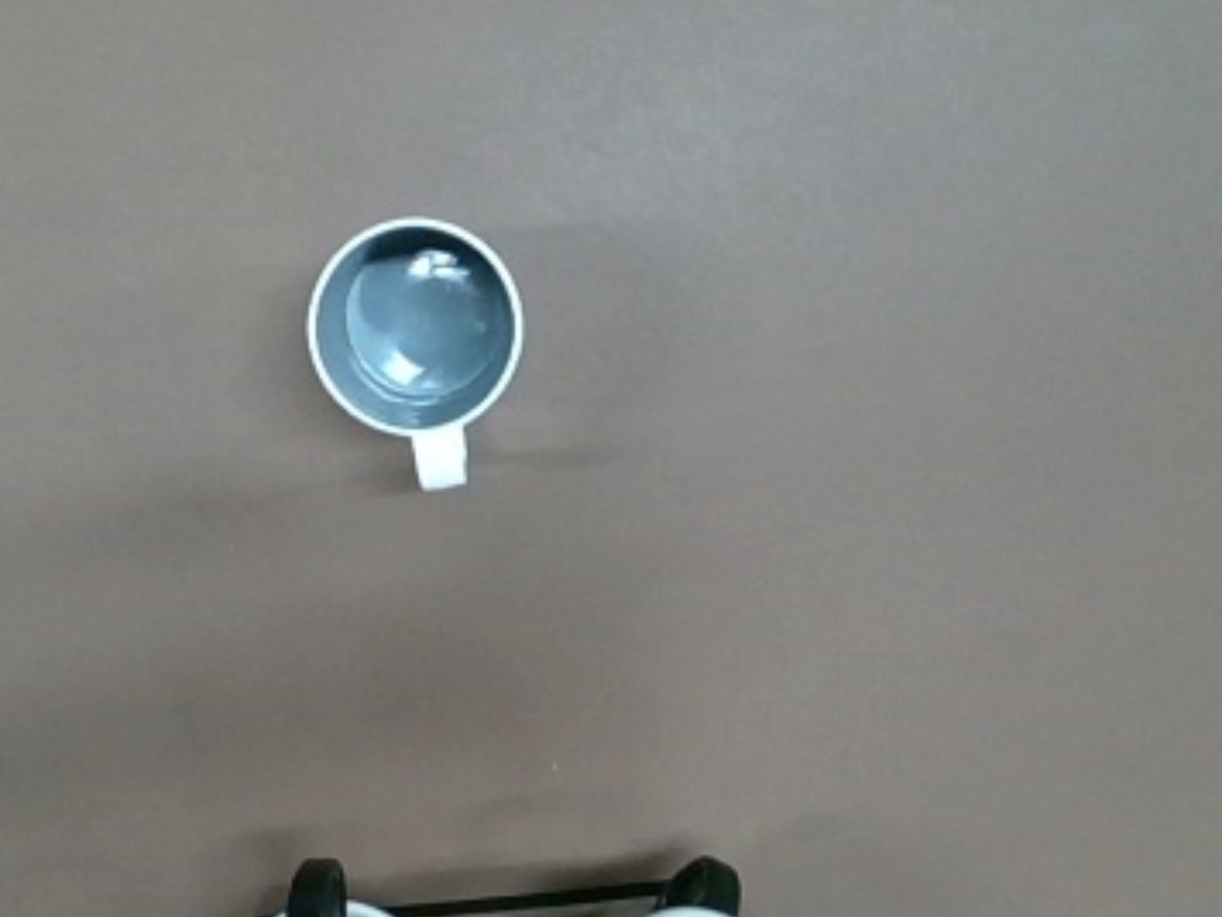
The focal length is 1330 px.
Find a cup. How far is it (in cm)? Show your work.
Position in the image: (413, 307)
Edges: (351, 414), (504, 266)
Size in pixels = sqrt((504 - 351)**2 + (414 - 266)**2) = 213 px
Actual size ~ 8.9 cm
Distance from the camera = focal length * actual size / size in pixels = 1330 * 8.9 / 213 = 55.6 cm
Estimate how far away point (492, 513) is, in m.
0.612
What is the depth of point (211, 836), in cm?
64.1
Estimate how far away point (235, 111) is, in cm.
58.3
